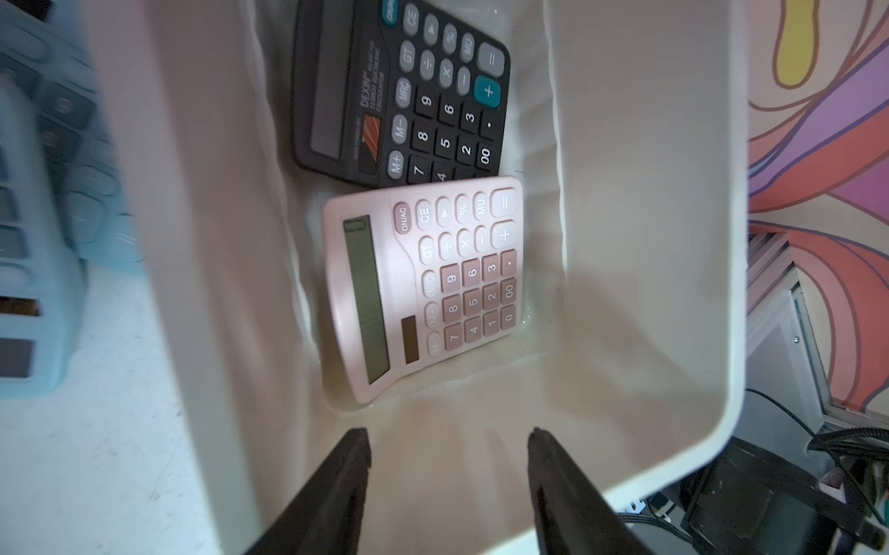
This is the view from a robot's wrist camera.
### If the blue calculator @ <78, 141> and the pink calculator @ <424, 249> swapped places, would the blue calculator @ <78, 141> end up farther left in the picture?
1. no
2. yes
1

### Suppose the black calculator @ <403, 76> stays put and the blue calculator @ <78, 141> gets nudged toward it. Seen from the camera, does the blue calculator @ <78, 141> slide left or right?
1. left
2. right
2

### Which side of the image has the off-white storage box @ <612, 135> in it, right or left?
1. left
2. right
2

